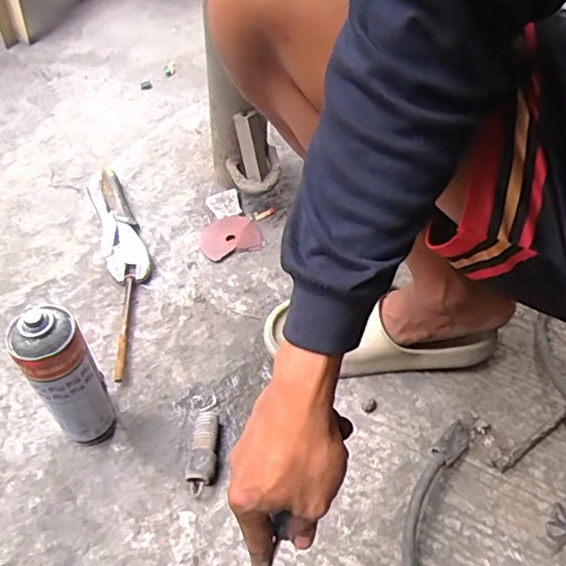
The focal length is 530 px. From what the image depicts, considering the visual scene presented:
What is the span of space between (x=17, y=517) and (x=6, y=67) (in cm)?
102.5

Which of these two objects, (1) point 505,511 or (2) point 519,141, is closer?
(2) point 519,141

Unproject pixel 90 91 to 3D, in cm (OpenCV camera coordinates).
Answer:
(-41.0, -40.8, 111.7)

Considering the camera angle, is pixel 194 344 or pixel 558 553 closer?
pixel 558 553

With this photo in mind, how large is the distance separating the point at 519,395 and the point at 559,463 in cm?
8.9

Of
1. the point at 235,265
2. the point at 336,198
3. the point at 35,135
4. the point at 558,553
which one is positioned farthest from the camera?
the point at 35,135

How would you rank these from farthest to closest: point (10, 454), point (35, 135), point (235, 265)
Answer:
point (35, 135) → point (235, 265) → point (10, 454)

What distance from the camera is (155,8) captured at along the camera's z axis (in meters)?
1.360

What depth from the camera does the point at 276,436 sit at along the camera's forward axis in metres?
0.339

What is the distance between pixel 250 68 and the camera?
0.405 m

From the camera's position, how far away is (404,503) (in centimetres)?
59.2

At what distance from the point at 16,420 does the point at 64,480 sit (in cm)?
10.8

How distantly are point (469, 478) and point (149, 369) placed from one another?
0.408 metres

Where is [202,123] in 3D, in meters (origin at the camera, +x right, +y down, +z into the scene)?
(-0.154, -0.304, 1.005)

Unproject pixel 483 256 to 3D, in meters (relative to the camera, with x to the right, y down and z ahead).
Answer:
(0.174, -0.023, 0.467)

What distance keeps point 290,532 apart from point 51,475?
1.173 ft

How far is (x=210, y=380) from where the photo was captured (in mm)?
688

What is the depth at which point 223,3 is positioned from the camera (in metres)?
0.366

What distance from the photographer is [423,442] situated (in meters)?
0.638

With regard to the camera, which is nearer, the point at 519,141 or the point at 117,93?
the point at 519,141

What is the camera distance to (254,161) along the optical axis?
0.803 m

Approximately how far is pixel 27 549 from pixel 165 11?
4.089 feet

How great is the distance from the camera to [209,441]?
61.1 cm
